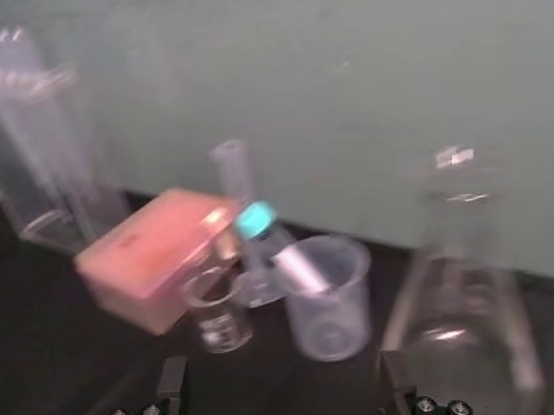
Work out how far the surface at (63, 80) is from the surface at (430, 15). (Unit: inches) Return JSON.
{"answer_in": 15.8}
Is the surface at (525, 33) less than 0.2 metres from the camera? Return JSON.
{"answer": false}
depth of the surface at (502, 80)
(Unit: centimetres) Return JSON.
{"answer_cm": 54.1}
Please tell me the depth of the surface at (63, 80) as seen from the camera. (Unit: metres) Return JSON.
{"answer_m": 0.377}
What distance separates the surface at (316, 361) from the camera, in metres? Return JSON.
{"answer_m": 0.326}
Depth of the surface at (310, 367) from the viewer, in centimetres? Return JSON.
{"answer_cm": 32.2}
